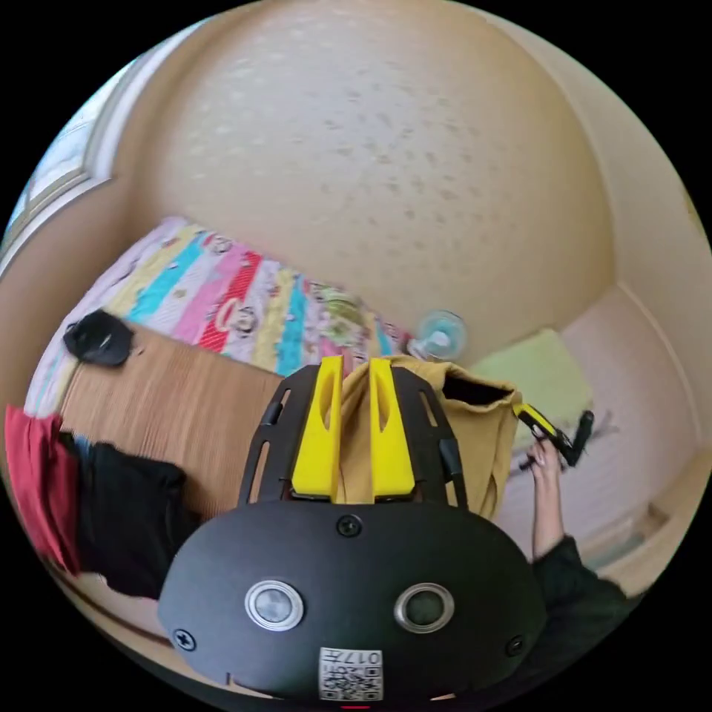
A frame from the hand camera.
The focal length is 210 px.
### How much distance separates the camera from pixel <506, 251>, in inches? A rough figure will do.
60 in.

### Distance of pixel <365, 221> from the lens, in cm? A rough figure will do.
131 cm.

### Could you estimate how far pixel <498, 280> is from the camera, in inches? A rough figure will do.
70 in.

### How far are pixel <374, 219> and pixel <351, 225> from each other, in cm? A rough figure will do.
17 cm.

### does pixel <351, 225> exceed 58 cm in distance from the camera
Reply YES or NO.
YES.

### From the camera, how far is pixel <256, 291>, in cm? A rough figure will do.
117 cm.

